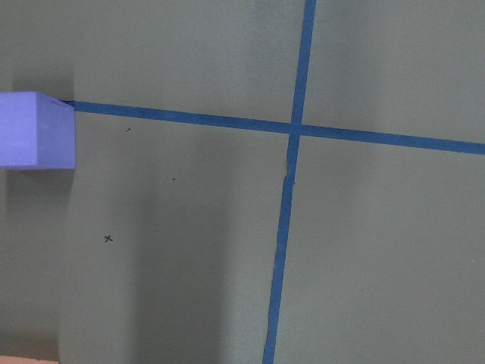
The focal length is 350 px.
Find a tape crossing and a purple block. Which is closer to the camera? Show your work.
Tape crossing: pixel (293, 131), depth ≈ 33.2 cm
Purple block: pixel (36, 130), depth ≈ 28.0 cm
Depths: 28.0 < 33.2
Closer to the camera: purple block
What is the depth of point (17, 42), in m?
0.343
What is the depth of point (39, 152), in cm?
28.2
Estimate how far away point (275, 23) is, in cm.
33.3
